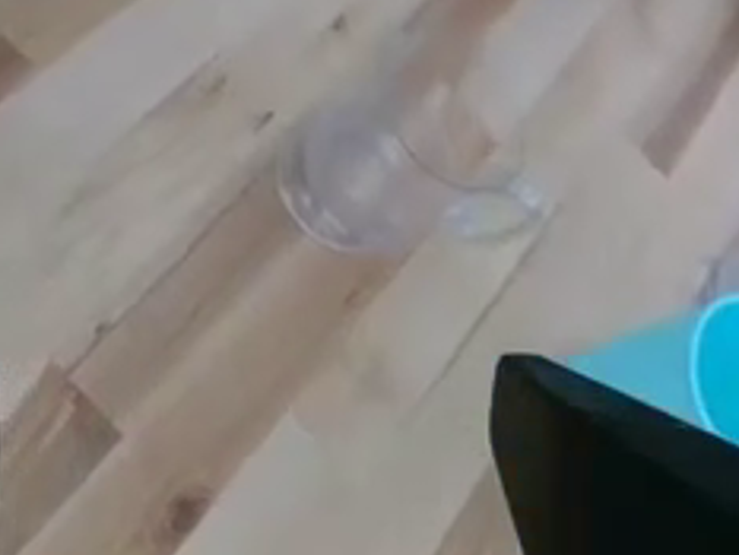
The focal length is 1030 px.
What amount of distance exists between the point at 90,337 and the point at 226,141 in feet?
0.386

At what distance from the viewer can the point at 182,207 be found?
0.437 metres

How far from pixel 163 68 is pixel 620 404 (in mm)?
388

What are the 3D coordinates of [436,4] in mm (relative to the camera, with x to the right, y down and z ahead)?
(34, -148, 570)

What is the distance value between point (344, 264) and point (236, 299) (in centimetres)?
6.1

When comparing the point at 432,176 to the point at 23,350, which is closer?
the point at 23,350

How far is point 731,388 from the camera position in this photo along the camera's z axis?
20.07 inches

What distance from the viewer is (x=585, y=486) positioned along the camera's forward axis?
0.094 m

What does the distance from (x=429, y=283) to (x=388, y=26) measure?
5.51 inches

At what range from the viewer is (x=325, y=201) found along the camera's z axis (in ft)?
1.586

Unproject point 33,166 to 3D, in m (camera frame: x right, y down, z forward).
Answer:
(-0.136, -0.045, 0.402)

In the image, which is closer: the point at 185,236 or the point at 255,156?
the point at 185,236

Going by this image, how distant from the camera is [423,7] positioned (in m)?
0.564

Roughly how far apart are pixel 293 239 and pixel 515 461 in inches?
14.34

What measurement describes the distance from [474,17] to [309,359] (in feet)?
0.779

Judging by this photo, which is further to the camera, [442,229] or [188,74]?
[442,229]

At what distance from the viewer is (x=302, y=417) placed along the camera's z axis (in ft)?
1.447

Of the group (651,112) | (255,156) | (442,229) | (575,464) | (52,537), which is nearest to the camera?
(575,464)

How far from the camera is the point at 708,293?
618mm

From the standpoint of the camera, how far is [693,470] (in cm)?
8.4

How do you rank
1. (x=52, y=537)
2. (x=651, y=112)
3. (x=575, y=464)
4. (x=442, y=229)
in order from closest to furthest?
(x=575, y=464)
(x=52, y=537)
(x=442, y=229)
(x=651, y=112)

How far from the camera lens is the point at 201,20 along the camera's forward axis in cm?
47.5

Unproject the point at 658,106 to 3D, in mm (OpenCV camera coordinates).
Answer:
(165, -102, 650)
